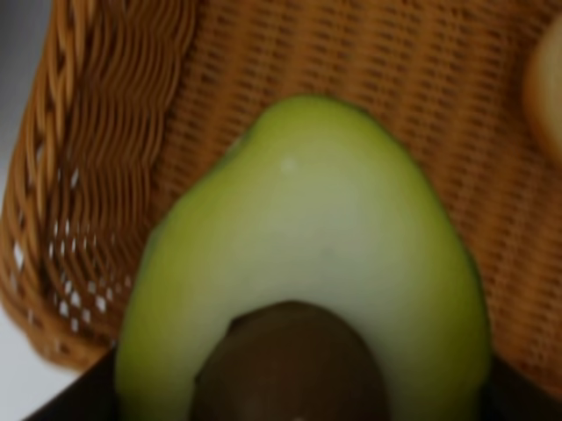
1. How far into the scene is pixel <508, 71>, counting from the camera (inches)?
9.7 inches
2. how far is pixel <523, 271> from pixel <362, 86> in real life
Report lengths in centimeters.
11.3 centimeters
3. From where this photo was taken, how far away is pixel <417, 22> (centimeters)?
24.5 centimeters
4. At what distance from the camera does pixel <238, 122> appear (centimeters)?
24.2 centimeters
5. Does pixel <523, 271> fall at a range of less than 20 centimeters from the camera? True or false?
false
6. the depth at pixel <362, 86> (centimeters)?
24.5 centimeters
